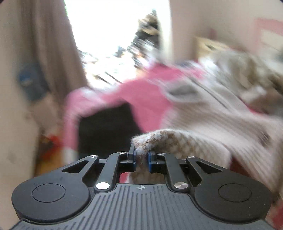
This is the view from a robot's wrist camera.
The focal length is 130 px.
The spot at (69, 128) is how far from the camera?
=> 48.5 cm.
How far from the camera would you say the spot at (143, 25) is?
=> 164.6 cm.
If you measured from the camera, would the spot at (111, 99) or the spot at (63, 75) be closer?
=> The spot at (111, 99).
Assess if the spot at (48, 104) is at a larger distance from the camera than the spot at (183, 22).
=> No.
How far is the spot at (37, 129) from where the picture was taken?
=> 105.7 cm.
